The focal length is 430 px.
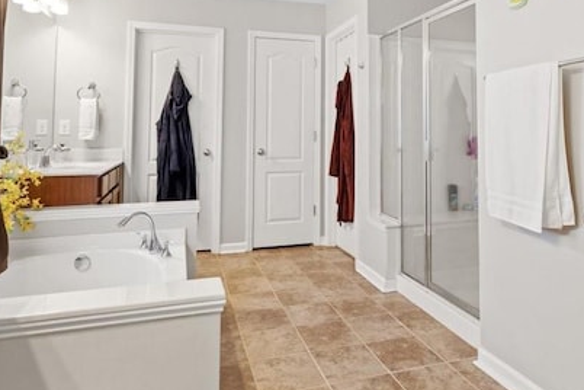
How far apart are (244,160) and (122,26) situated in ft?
5.23

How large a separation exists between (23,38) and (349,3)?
2.46 m

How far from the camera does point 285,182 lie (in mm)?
4306

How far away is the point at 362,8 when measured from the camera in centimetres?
335

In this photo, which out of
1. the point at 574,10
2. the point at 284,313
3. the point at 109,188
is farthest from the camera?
the point at 109,188

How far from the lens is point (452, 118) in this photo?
8.75 ft

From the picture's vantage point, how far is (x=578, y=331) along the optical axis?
1529mm

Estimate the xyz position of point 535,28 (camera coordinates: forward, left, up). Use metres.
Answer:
(1.62, -0.99, 0.67)

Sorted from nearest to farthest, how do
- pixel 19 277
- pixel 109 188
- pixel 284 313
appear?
1. pixel 19 277
2. pixel 284 313
3. pixel 109 188

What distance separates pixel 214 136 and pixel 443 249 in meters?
2.36

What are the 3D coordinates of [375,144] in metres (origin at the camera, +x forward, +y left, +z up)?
(3.36, -0.67, 0.40)

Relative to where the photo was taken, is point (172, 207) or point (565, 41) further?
point (172, 207)

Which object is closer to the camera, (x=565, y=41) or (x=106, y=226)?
(x=565, y=41)

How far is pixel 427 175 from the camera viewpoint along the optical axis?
2.89 metres

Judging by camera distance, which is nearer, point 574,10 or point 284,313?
point 574,10

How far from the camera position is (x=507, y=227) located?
6.17 feet

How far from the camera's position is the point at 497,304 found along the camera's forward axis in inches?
77.9

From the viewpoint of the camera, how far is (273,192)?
14.1 ft

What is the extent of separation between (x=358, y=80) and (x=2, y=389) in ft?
9.85

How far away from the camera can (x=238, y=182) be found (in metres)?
4.22

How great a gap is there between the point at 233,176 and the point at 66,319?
120 inches

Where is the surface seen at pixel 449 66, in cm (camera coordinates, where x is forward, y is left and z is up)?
(267, -103, 84)

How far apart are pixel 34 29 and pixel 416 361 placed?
11.0 ft
